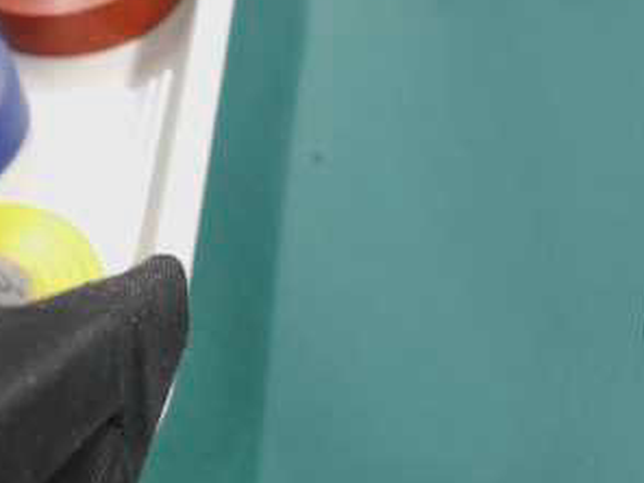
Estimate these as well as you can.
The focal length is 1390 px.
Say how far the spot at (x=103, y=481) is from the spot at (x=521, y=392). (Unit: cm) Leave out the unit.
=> 22.2
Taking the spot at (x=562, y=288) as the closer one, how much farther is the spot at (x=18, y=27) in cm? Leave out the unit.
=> 8.3
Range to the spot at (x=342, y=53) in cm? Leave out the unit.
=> 45.1
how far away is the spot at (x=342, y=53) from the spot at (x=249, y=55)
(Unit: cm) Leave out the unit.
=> 3.1
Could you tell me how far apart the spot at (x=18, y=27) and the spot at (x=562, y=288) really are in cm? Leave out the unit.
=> 20.2
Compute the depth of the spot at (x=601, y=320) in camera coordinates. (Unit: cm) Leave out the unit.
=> 36.4
